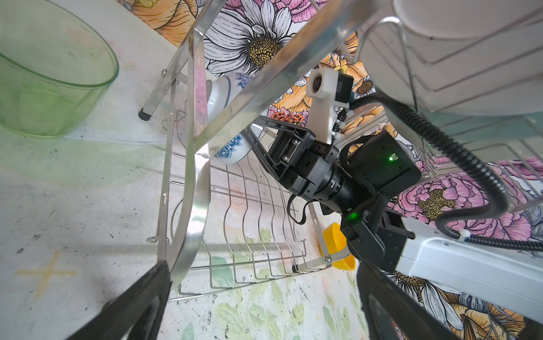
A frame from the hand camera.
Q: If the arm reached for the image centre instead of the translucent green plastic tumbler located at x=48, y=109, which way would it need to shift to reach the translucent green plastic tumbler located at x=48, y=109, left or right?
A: Left
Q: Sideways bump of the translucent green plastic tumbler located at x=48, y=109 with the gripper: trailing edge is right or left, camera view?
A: Right
